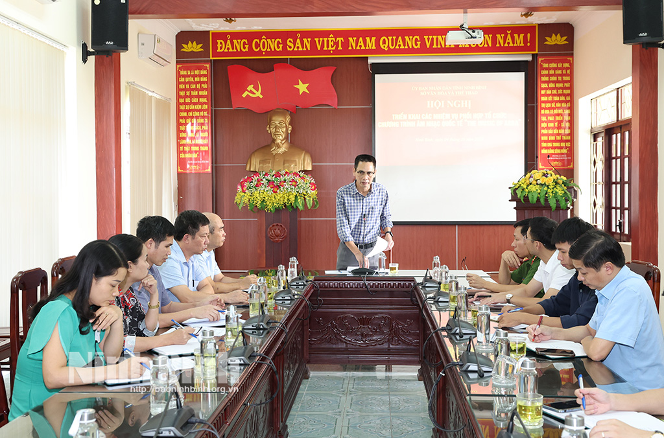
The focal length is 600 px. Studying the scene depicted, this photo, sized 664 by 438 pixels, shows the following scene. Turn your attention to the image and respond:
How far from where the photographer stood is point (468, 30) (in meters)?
5.76

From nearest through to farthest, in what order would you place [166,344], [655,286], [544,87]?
[166,344] → [655,286] → [544,87]

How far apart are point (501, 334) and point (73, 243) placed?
3929 mm

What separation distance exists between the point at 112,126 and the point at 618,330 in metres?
4.33

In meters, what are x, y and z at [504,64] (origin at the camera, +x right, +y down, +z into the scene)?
(2.16, -1.94, 7.54)

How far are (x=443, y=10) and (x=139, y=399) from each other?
4.39 metres

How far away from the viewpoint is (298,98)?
25.4ft

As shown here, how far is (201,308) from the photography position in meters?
2.83

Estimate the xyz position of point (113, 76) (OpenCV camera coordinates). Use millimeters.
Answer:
(-1855, -1210, 5109)

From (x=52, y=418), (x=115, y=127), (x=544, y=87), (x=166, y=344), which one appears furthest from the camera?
(x=544, y=87)

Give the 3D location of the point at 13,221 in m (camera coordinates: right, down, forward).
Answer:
(-2.26, 0.02, 4.26)

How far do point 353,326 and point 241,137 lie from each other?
167 inches

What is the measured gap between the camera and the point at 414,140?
7695mm

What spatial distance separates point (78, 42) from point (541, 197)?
4.14 meters

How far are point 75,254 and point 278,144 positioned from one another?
10.6 ft

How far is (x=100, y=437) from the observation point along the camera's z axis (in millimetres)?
1244

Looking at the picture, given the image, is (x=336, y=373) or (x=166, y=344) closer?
(x=166, y=344)

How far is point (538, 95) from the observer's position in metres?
7.55

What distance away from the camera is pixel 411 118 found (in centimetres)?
768

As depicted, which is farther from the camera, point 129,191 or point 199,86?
point 199,86

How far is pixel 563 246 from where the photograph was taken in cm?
290

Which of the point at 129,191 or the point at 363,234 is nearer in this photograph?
the point at 363,234

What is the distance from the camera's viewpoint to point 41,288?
2.92 m
